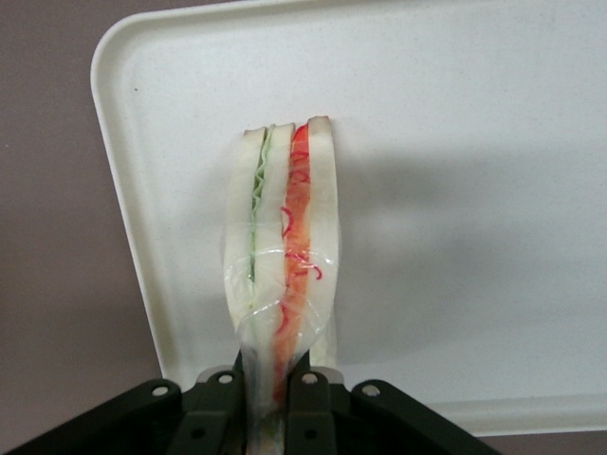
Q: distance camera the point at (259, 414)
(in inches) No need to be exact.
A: 5
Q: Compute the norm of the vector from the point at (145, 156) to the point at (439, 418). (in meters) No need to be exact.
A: 0.19
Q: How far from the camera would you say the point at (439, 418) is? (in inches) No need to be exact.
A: 4
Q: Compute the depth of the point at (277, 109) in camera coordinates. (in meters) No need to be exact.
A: 0.20
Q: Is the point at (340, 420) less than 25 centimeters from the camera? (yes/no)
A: yes
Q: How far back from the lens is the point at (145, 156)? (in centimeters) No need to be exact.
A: 20
